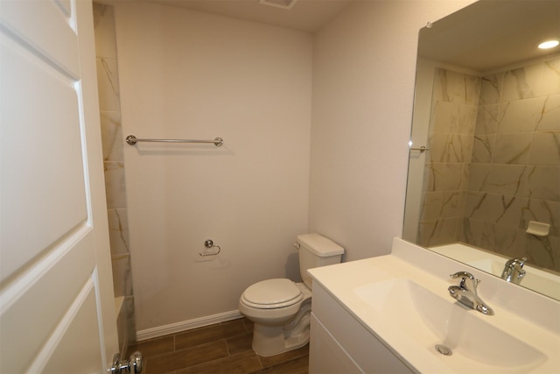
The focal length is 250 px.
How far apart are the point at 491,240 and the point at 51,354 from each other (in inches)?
52.4

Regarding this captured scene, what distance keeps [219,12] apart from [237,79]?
444 millimetres

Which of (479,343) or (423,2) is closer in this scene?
(479,343)

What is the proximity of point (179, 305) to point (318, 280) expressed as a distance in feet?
4.59

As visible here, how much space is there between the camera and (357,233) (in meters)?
1.64

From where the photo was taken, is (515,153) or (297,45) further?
(297,45)

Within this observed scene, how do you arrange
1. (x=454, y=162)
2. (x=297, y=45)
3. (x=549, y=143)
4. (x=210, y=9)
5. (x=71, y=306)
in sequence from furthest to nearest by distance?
(x=297, y=45), (x=210, y=9), (x=454, y=162), (x=549, y=143), (x=71, y=306)

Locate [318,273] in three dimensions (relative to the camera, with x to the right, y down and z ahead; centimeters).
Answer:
(18, 40, 114)

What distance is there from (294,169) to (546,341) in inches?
66.2

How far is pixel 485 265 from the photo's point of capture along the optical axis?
0.99 meters

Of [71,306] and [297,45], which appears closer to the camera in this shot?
[71,306]

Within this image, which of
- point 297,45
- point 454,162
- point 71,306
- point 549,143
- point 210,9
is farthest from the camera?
point 297,45

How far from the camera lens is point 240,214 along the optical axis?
203 centimetres

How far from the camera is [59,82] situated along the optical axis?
1.54 ft

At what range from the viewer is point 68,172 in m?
0.49

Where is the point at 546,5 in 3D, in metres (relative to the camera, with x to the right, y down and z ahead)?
(0.87, -0.59, 0.81)

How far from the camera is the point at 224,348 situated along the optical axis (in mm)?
1811

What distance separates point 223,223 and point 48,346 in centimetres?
162

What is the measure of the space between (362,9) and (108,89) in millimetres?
1676

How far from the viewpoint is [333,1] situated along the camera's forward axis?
5.22ft

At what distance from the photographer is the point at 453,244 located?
1109mm

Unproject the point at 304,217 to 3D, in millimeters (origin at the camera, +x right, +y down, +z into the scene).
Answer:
(227, 279, 2264)

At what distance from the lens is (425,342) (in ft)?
2.97
